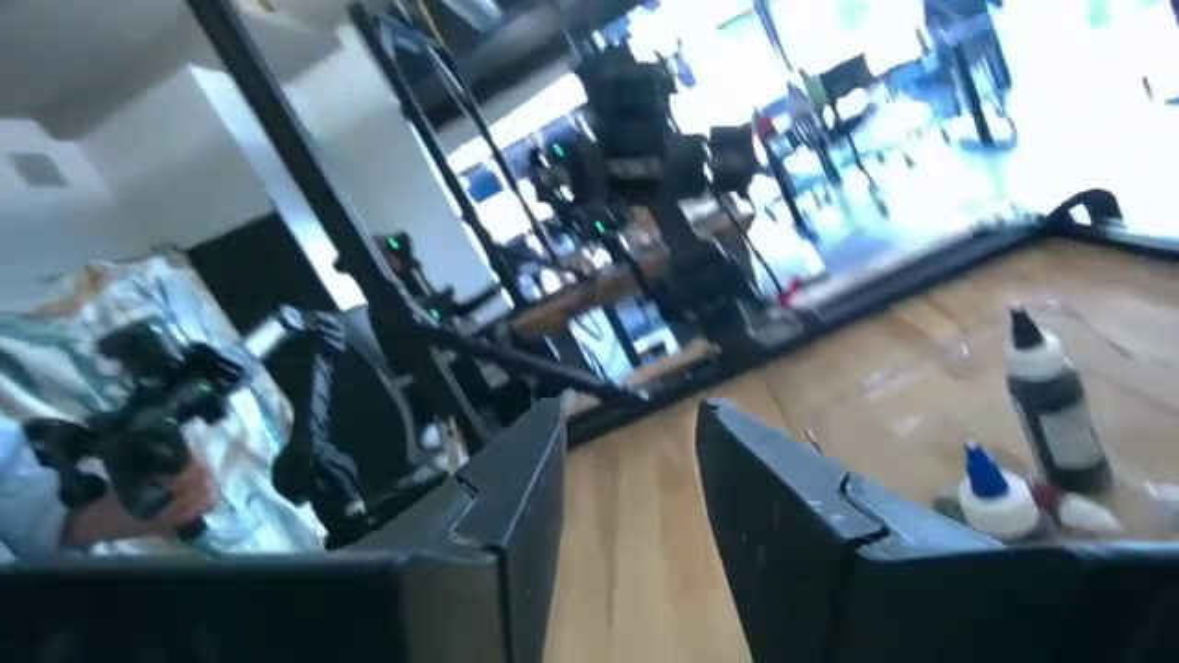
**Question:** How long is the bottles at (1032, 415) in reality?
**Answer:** 0.118 m.

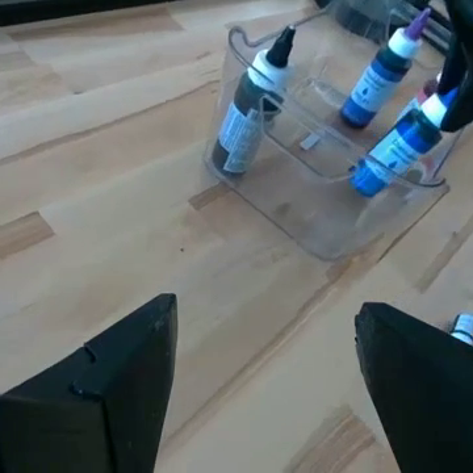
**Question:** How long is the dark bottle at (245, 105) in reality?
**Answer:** 0.117 m.

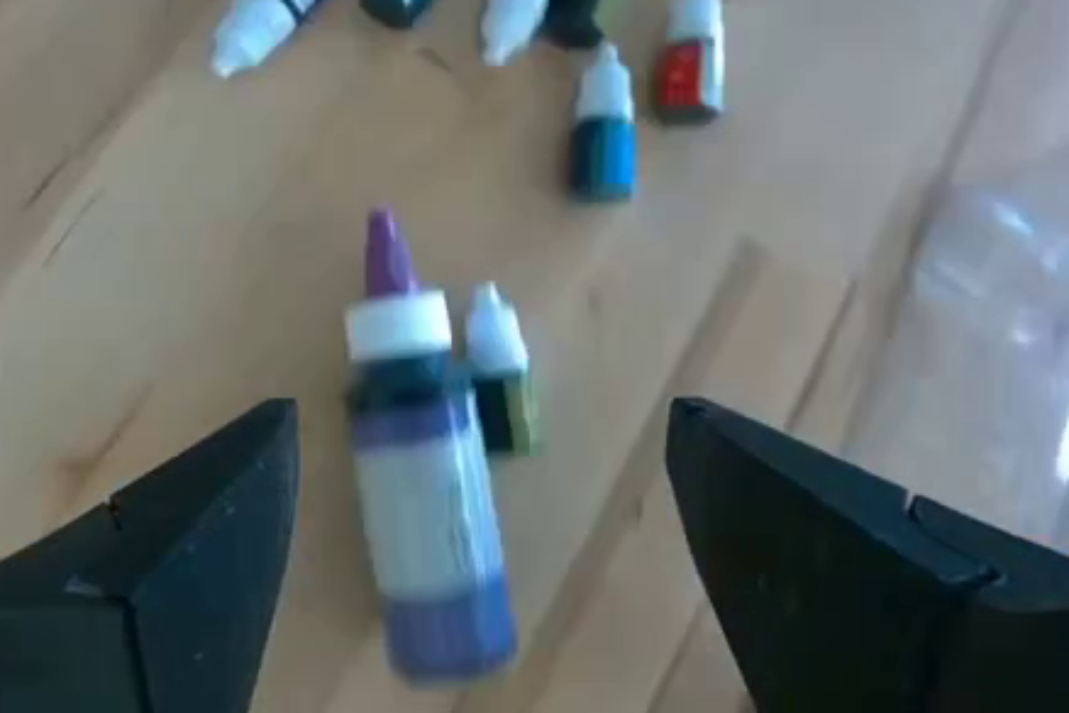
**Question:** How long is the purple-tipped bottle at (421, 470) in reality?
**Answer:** 0.123 m.

